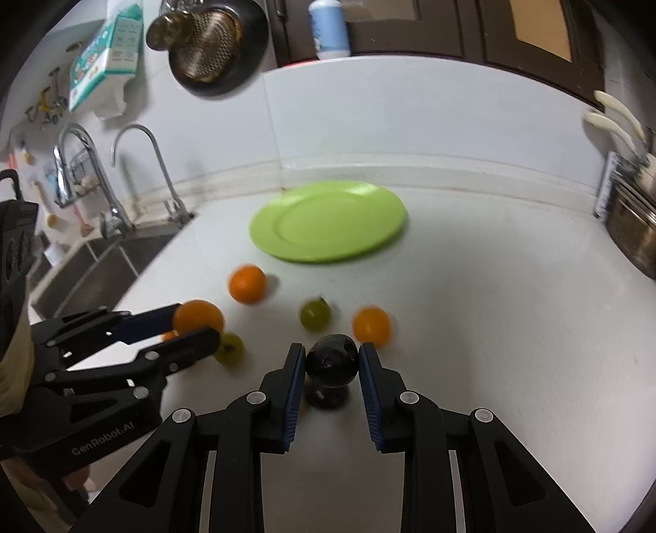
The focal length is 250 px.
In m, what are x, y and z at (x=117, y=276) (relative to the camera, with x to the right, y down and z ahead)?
(-0.612, -0.015, 0.530)

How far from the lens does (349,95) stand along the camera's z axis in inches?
13.35

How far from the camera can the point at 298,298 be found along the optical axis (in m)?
0.26

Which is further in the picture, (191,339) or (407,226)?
(407,226)

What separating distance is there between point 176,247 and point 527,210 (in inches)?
24.51

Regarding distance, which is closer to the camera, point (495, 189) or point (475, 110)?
point (475, 110)

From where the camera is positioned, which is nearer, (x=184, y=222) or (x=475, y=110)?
(x=475, y=110)

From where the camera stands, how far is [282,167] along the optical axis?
1.496ft

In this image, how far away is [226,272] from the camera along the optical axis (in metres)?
0.30

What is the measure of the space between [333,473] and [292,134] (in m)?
0.49

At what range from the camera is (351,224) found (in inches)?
13.24

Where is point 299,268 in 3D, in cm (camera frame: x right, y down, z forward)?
(-3.8, -1.6, 29.0)

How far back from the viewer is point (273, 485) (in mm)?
128

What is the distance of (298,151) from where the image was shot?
428mm

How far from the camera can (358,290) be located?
254 millimetres

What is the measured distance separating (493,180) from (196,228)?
0.56m

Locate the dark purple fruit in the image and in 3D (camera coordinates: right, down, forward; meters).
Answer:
(332,361), at (0.000, 0.036, 0.112)

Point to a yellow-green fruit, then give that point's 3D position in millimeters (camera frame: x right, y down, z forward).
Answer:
[231,349], at (-83, 56, 193)

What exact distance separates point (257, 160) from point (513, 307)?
19.52 inches
